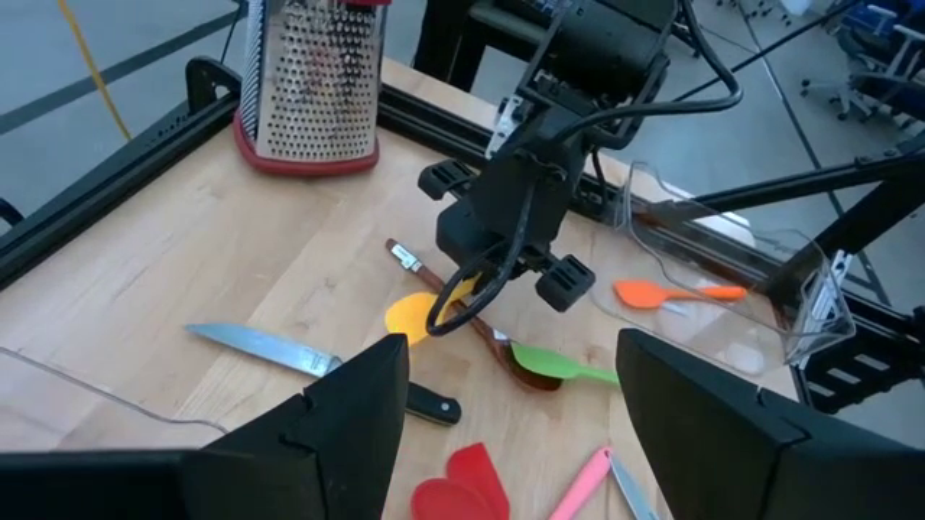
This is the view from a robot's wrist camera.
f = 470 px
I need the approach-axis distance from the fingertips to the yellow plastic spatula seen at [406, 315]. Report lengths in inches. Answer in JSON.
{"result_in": 11}
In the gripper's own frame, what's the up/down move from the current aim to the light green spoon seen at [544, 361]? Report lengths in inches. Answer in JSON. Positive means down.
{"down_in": 7}
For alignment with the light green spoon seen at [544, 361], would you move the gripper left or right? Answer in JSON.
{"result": "right"}
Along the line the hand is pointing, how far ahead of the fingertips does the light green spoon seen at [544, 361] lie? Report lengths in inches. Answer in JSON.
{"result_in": 11}
